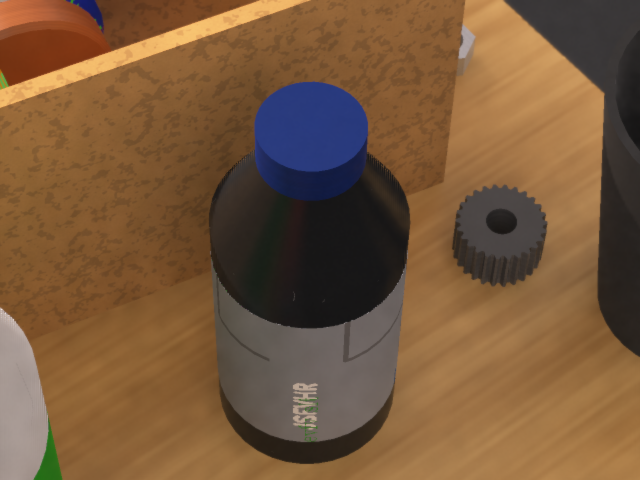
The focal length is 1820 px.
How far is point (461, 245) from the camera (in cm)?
61.1
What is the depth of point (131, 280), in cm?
60.2
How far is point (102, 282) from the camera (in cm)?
59.5
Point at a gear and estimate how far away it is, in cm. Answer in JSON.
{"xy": [499, 235], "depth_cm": 60.9}
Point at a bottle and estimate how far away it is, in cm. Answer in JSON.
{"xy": [308, 279], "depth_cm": 49.6}
